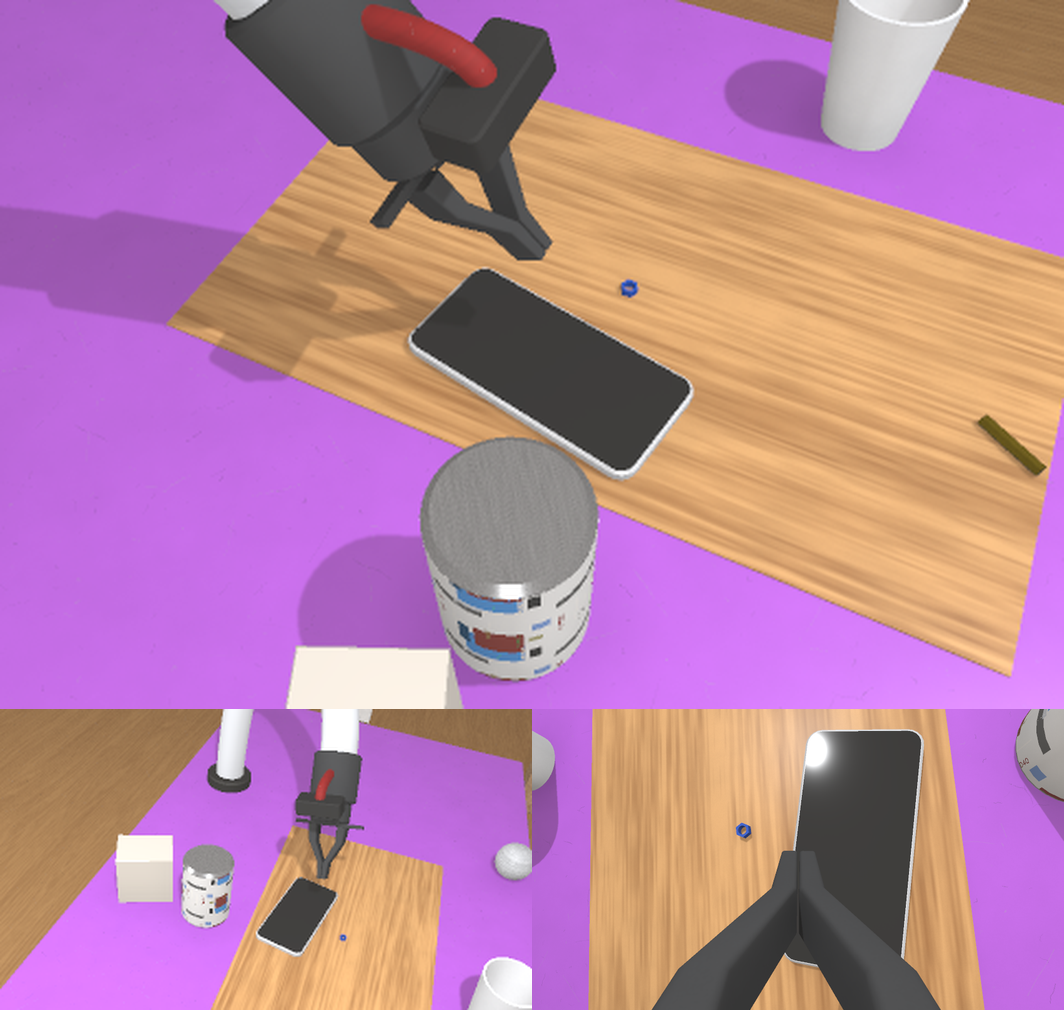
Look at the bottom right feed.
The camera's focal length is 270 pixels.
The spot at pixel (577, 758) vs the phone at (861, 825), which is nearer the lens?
the phone at (861, 825)
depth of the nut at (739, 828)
around 19.8 cm
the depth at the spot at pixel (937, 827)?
around 17.0 cm
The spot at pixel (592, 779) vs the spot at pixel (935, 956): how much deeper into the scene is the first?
around 7.2 cm
